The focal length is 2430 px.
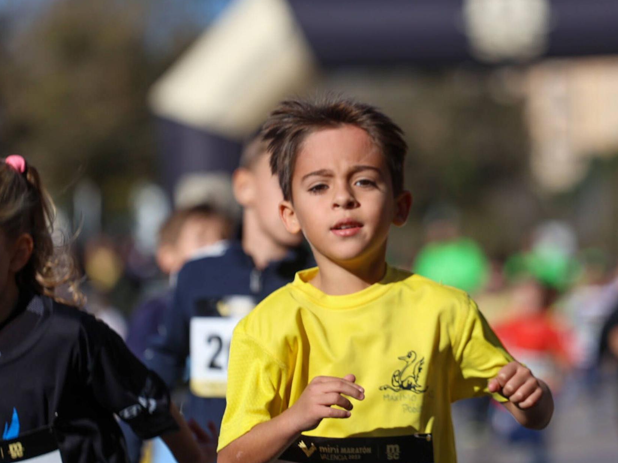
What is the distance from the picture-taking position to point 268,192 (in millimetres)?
7820

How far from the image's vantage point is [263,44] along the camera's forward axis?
2584 cm

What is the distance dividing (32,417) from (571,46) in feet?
67.8

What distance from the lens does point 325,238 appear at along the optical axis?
17.4ft

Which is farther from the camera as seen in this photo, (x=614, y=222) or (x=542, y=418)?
(x=614, y=222)

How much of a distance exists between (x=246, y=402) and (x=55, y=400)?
33.7 inches

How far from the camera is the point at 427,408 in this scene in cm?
532

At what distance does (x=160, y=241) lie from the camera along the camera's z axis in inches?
486

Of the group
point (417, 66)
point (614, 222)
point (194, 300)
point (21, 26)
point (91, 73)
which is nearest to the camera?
point (194, 300)

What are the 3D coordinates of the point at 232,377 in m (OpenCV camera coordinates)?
(-0.17, 0.32, 5.28)

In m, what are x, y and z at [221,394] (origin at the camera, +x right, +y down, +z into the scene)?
(-0.30, 0.56, 8.29)

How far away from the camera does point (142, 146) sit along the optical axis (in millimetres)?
65915

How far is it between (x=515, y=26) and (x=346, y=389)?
21.4 meters

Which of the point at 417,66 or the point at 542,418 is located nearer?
the point at 542,418

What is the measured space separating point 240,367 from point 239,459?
0.27 metres

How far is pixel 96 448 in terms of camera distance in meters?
6.03

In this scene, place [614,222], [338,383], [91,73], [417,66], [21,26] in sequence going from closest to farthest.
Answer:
[338,383] → [417,66] → [21,26] → [91,73] → [614,222]

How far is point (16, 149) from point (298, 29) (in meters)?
15.0

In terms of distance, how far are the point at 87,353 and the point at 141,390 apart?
0.22m

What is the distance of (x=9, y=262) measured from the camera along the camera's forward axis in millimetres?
6070

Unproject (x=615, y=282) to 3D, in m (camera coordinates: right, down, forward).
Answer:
(3.94, 0.66, 31.21)

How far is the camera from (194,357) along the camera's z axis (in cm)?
840

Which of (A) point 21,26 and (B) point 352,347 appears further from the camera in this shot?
(A) point 21,26
